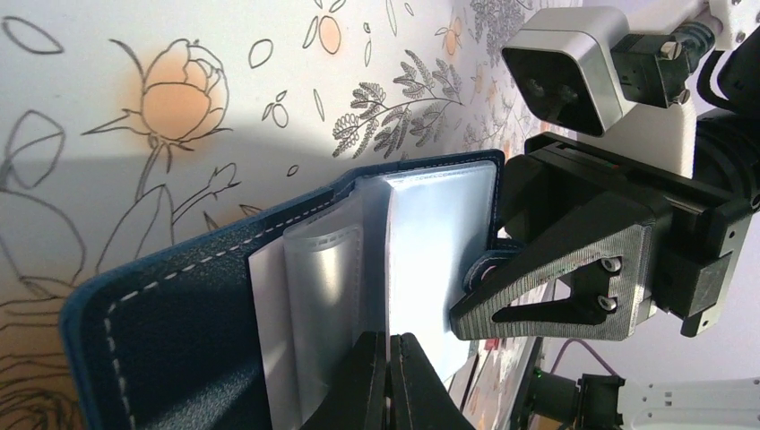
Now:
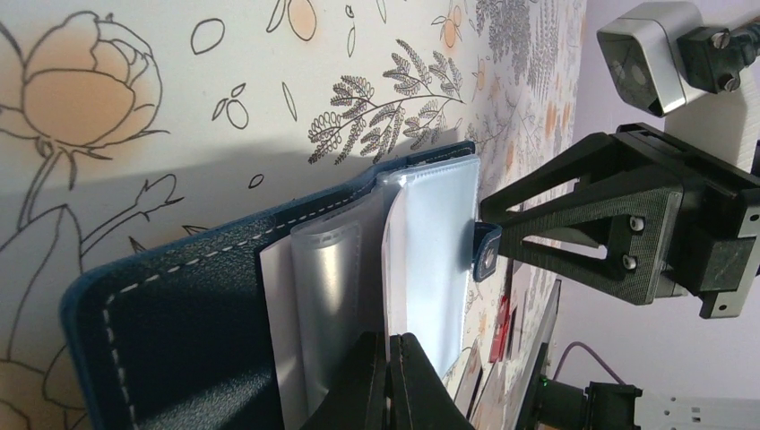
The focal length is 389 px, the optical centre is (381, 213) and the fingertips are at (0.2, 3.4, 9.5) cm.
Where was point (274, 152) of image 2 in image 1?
[306, 147]
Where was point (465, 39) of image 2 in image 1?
[465, 47]
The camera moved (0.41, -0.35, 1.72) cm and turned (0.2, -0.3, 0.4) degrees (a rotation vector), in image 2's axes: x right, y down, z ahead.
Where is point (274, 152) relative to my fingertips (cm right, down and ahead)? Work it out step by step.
Same point in image 1: (306, 147)
Lens distortion: small
Without the rotation = (306, 147) rotated by (-0.2, 0.3, -0.4) degrees = (308, 149)
Disparity in x = 308 - 274 = 34 px
Pixels from centre = 308 - 381 = -73 px
Depth = (focal length * move right - pixels from centre * move ahead) / disparity = (389 * 0.41 - (-73) * 1.72) / 34 = (159.49 - (-125.56)) / 34 = 285.05 / 34 = 8.4 cm
Right of the camera = (x - centre x) * depth / focal length = (274 - 381) * 8.4 / 389 = -2.3 cm
Down from the camera = (y - centre y) * depth / focal length = (152 - 213) * 8.4 / 389 = -1.3 cm
Offset = (right, down, depth) - fingertips = (-2.3, -1.3, 8.4) - (0.2, 3.4, 9.5) = (-2.5, -4.7, -1.1) cm
Between the fingers? no
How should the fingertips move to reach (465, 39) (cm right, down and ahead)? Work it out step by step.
Same point in image 1: (465, 47)
Lens distortion: small
Without the rotation = (465, 47) rotated by (-0.2, 0.3, -0.4) degrees = (466, 48)
Disparity in y = 48 - 39 = 9 px, too small to triangulate
Depth: about 17.2 cm
Right of the camera = (x - centre x) * depth / focal length = (465 - 381) * 17.2 / 389 = 3.7 cm
Down from the camera = (y - centre y) * depth / focal length = (39 - 213) * 17.2 / 389 = -7.7 cm
Offset = (right, down, depth) - fingertips = (3.7, -7.7, 17.2) - (0.2, 3.4, 9.5) = (3.5, -11.1, 7.7) cm
Between the fingers? no
